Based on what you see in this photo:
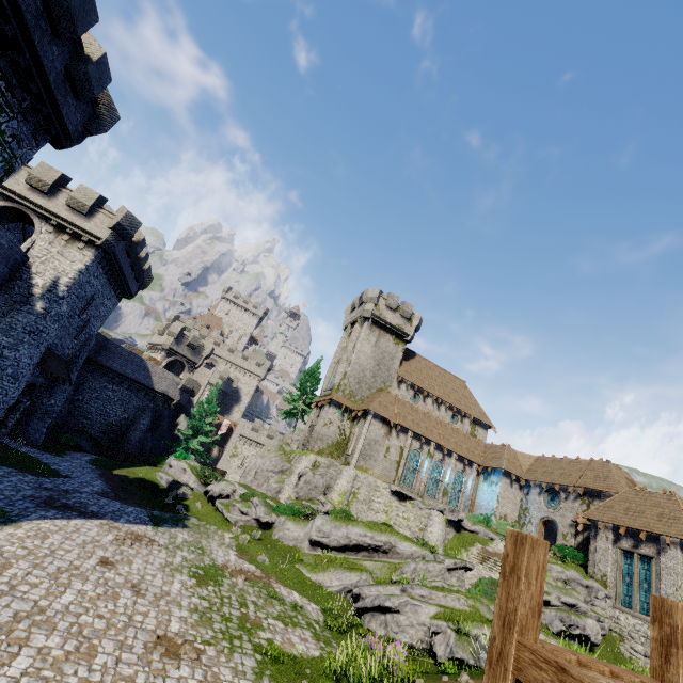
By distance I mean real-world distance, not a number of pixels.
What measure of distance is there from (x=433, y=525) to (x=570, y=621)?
10668mm

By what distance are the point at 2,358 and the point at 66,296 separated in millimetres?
5106

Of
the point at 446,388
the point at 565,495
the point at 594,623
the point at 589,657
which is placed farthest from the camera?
the point at 446,388

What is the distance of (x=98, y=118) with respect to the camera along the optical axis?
627 inches

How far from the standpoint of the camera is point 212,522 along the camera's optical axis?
2189 cm

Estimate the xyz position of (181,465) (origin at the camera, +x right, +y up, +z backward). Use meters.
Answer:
(-13.49, -10.51, -28.88)

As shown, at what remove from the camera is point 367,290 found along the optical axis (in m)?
42.8

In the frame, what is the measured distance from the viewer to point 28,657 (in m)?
6.32

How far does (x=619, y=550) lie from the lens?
78.8ft

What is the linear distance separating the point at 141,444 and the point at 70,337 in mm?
16864

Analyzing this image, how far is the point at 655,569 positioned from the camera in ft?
72.1

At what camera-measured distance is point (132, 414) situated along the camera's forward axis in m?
38.8

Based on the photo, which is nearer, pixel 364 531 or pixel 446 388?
pixel 364 531

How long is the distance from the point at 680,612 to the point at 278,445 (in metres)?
40.6

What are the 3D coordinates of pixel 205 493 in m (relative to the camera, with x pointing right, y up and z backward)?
(-10.45, -11.68, -26.23)

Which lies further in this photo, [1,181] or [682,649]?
[1,181]

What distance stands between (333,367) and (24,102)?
33.4 metres

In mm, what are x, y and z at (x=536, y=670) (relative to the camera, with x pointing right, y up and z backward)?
(1918, -3242, -3363)

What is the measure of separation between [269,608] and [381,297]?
108 ft

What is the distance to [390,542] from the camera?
2008cm

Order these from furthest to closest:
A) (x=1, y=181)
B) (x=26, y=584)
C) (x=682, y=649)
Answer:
(x=1, y=181) > (x=26, y=584) > (x=682, y=649)

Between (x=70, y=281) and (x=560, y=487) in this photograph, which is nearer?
(x=70, y=281)

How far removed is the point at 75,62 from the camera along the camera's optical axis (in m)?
13.2
